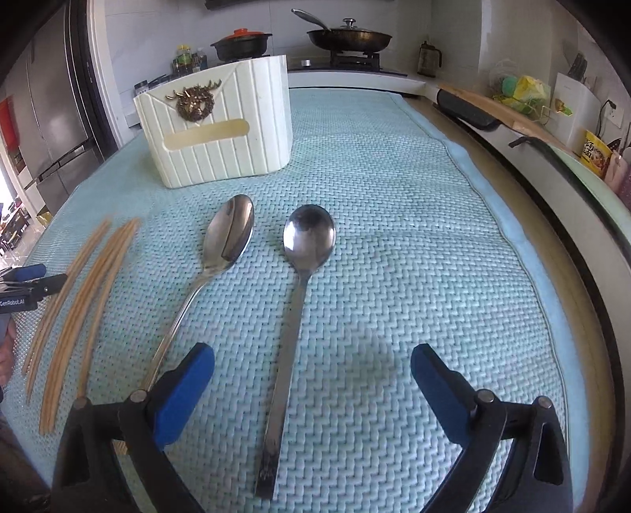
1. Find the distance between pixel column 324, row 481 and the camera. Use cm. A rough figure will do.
8 centimetres
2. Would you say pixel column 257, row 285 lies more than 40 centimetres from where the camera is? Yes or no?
no
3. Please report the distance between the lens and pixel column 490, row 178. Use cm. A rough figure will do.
25 centimetres
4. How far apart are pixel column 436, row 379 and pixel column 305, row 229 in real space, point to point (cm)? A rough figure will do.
12 centimetres
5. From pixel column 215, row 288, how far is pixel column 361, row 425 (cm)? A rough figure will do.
12 centimetres
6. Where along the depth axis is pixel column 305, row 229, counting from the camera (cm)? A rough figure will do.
16 centimetres
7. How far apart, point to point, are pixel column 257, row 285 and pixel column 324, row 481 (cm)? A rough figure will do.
12 centimetres
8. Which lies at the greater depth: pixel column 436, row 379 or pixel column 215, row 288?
pixel column 215, row 288
